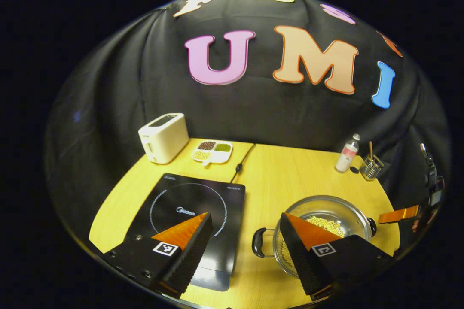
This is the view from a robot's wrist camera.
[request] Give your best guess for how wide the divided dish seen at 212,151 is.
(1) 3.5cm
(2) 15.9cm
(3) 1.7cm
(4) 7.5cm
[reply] (2)
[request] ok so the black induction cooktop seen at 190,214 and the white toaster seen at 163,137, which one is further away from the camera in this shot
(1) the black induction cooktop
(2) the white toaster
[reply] (2)
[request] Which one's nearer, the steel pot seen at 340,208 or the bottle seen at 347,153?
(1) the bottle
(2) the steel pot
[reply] (2)
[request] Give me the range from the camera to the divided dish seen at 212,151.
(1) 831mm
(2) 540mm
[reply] (2)
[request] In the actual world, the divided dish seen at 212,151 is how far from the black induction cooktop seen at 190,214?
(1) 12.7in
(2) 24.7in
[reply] (1)
